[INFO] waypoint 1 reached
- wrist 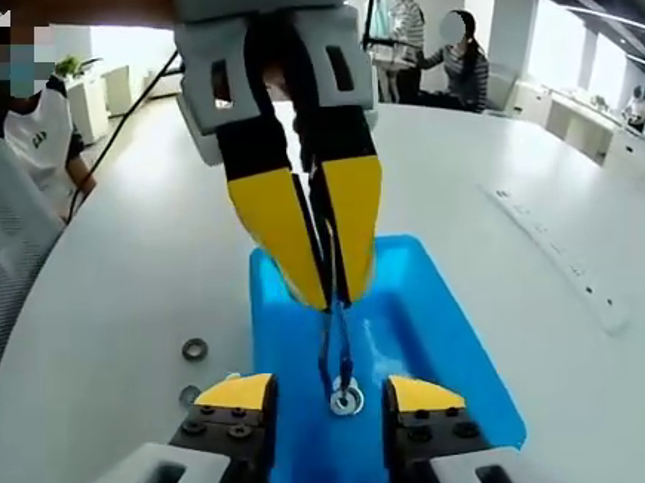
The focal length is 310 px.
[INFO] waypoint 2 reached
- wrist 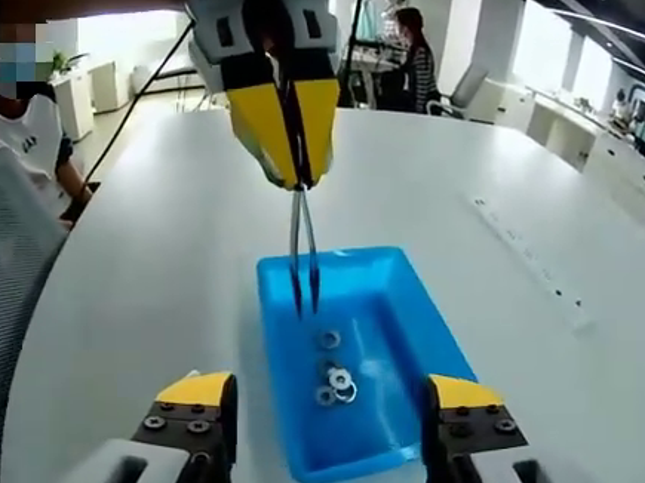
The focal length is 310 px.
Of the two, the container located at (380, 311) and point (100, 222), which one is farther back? point (100, 222)
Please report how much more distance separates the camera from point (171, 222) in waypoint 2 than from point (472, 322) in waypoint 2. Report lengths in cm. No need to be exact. 8
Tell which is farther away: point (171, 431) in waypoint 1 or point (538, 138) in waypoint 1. point (538, 138) in waypoint 1
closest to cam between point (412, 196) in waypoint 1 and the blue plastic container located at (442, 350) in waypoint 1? blue plastic container located at (442, 350) in waypoint 1
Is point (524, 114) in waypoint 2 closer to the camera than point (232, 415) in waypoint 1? no
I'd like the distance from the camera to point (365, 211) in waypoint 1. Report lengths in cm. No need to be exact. 10
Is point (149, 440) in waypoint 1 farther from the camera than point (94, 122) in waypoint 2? no
